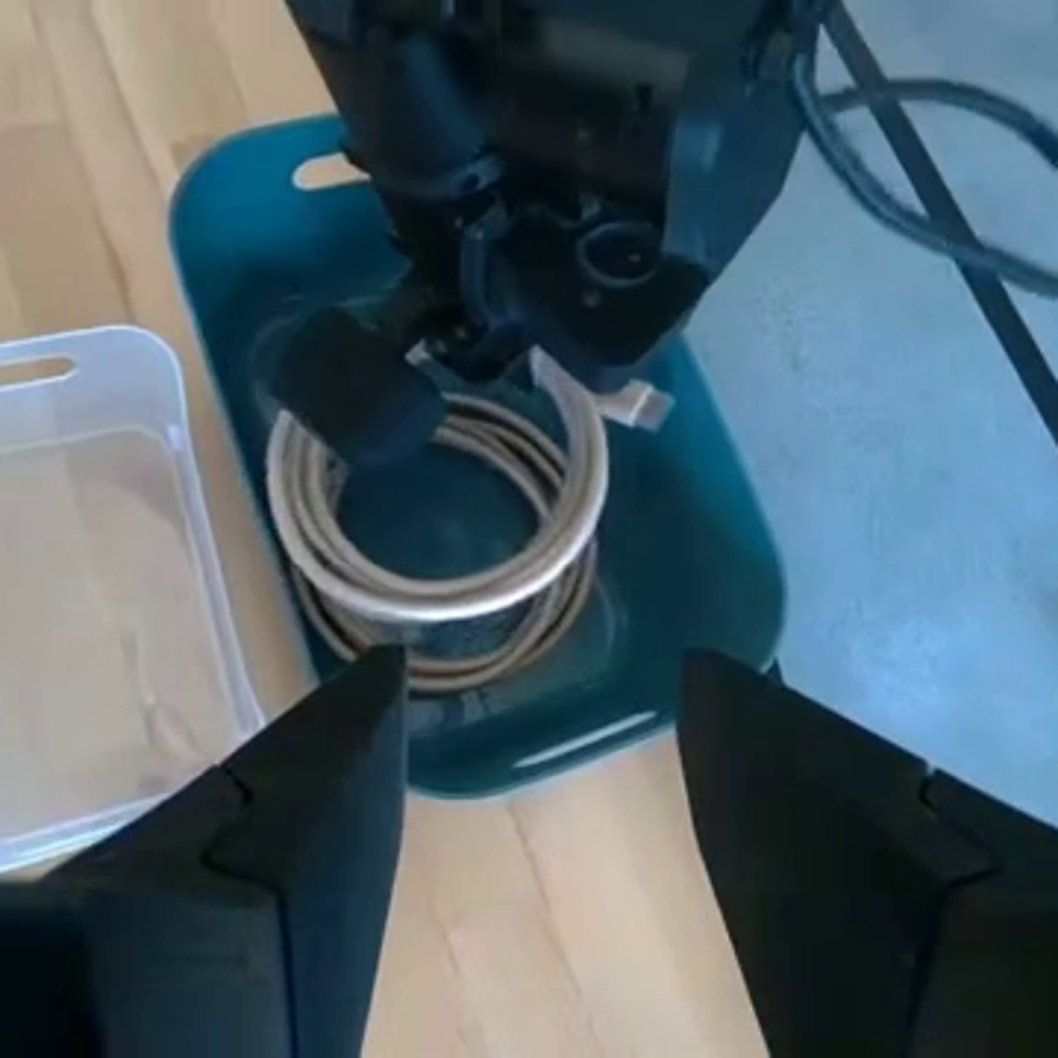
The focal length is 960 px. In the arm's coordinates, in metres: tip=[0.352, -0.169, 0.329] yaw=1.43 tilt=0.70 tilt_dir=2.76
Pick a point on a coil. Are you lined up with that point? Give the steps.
Coil: pixel (439, 530)
Spot straight below the gripper: (336, 804)
Gap right in the image: about 0.043 m
Gap up in the image: about 0.129 m
Image right, in the arm's axes = (cos(yaw), sin(yaw)) = (cos(1.43), sin(1.43)) = (0.140, 0.990)
Image up, in the arm's axes = (-sin(yaw), cos(yaw)) = (-0.990, 0.140)
Move = gap right * image right + gap up * image up = 0.043 * (0.140, 0.990) + 0.129 * (-0.990, 0.140) = (-0.122, 0.061) m
Target = tip + move = (0.352, -0.169) + (-0.122, 0.061) = (0.230, -0.108) m
Length of the move = sqrt((-0.122)^2 + 0.061^2) = 0.136 m
Lined up (within 0.02 m)? 0.136 >= 0.02, so no
